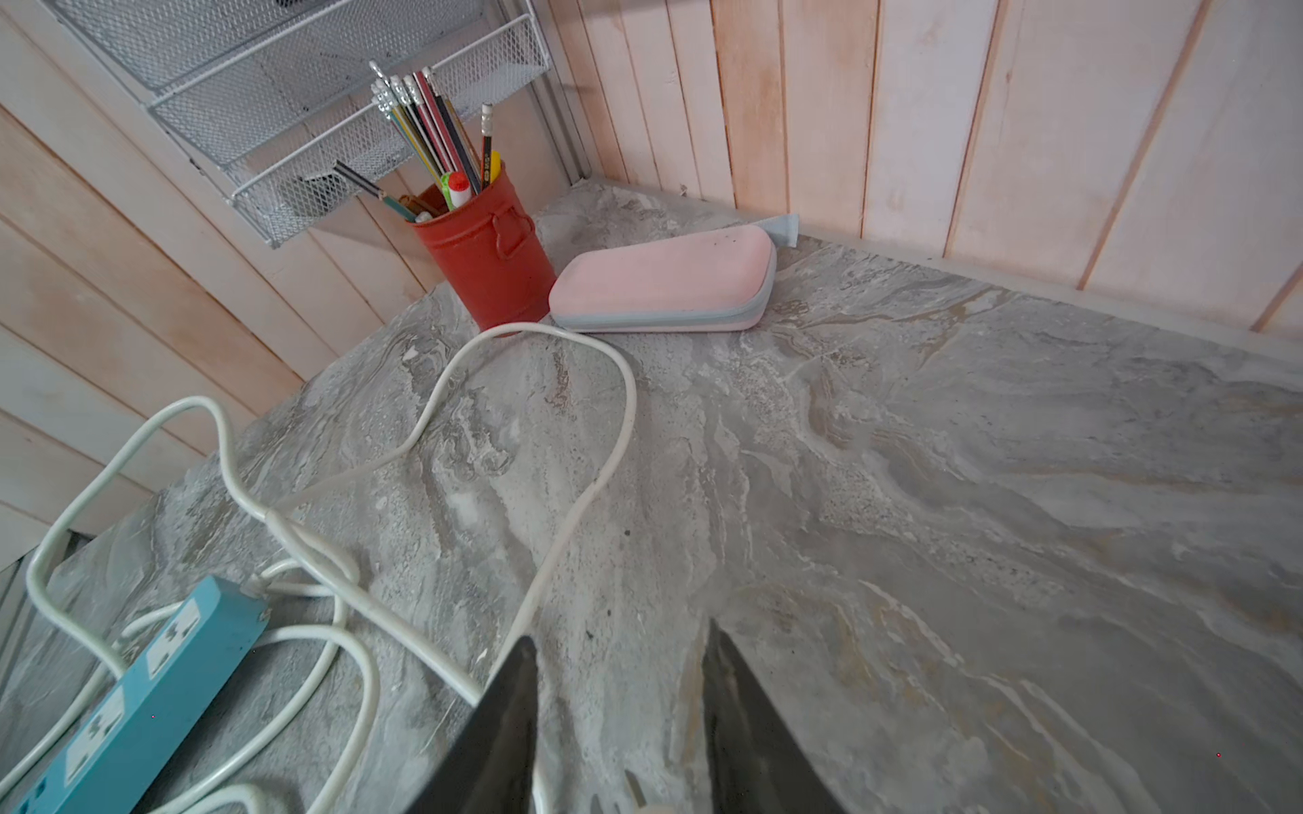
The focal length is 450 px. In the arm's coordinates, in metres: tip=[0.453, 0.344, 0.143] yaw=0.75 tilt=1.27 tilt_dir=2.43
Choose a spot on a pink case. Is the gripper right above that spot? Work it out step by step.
Pink case: pixel (694, 281)
Spot straight below the gripper: (733, 768)
Gap right in the picture: about 0.022 m (measured parallel to the ground, though from here the point appears left of the landing spot)
Gap up in the picture: about 0.247 m
Picture right, in the arm's axes = (cos(yaw), sin(yaw)) = (cos(0.75), sin(0.75)) = (0.732, 0.682)
Picture up, in the arm's axes = (-sin(yaw), cos(yaw)) = (-0.682, 0.732)
Move = gap right * picture right + gap up * picture up = 0.022 * (0.732, 0.682) + 0.247 * (-0.682, 0.732) = (-0.152, 0.196) m
Goal = tip + move = (0.453, 0.344) + (-0.152, 0.196) = (0.301, 0.540) m
Distance to move = sqrt((-0.152)^2 + 0.196^2) = 0.248 m
Lined up (within 0.02 m)? 0.248 >= 0.02, so no
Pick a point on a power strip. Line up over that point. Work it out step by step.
Power strip: pixel (106, 767)
Spot straight below the gripper: (733, 768)
Gap right in the picture: about -0.319 m
Gap up in the picture: about 0.009 m
Picture right, in the arm's axes = (cos(yaw), sin(yaw)) = (cos(0.75), sin(0.75)) = (0.732, 0.682)
Picture up, in the arm's axes = (-sin(yaw), cos(yaw)) = (-0.682, 0.732)
Move = gap right * picture right + gap up * picture up = -0.319 * (0.732, 0.682) + 0.009 * (-0.682, 0.732) = (-0.240, -0.211) m
Goal = tip + move = (0.453, 0.344) + (-0.240, -0.211) = (0.213, 0.133) m
Distance to move = sqrt((-0.240)^2 + (-0.211)^2) = 0.320 m
Already lined up (within 0.02 m)? 0.320 >= 0.02, so no
